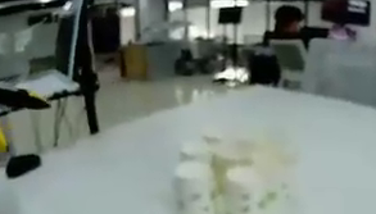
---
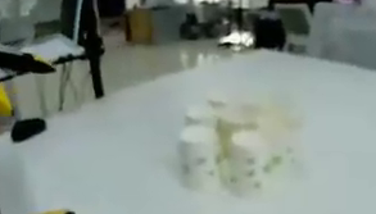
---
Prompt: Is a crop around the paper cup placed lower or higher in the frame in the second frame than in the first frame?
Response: higher

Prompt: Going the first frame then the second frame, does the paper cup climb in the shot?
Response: yes

